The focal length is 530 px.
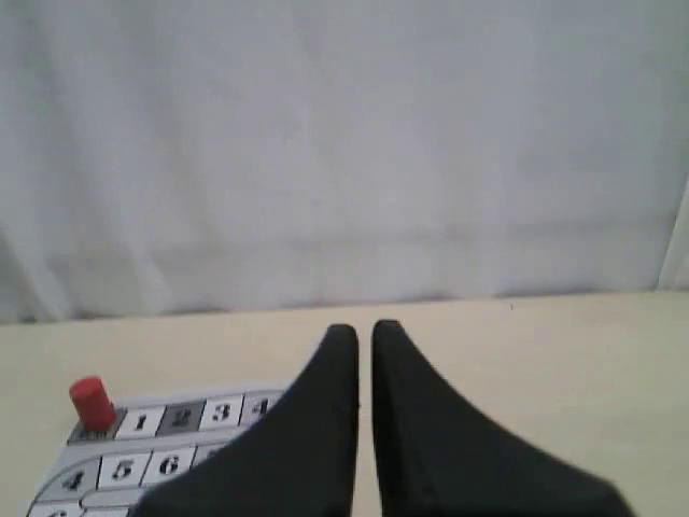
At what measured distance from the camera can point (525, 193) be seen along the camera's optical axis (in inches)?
26.89

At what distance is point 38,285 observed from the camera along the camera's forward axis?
80.0 centimetres

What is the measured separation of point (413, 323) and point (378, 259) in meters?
0.101

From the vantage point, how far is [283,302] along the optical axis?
0.789 meters

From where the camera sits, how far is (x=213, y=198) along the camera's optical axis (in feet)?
2.351

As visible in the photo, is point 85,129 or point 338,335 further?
point 85,129

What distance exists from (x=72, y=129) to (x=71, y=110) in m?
0.025

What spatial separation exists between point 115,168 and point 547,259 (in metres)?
0.590

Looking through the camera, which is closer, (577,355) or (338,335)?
(338,335)

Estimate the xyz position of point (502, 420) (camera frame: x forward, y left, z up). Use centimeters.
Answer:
(54.8, -16.3, -18.7)

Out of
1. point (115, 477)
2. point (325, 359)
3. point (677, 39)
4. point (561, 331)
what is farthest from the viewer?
point (561, 331)

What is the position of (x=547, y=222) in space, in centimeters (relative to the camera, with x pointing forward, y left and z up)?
(70.0, -26.8, 2.0)

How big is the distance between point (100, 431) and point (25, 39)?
46.1 centimetres

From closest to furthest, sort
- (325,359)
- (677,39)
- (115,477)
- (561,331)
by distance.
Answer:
1. (325,359)
2. (115,477)
3. (677,39)
4. (561,331)

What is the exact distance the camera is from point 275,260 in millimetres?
757

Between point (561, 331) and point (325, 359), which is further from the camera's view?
point (561, 331)

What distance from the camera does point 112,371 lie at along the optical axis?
2.272 feet

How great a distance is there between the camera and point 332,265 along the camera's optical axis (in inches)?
29.67

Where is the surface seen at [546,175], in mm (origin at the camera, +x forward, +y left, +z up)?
(670, -255, 79)

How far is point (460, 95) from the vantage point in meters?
0.631

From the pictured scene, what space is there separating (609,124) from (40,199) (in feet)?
2.430

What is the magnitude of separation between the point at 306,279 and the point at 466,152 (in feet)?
0.940

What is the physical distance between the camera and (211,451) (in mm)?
550
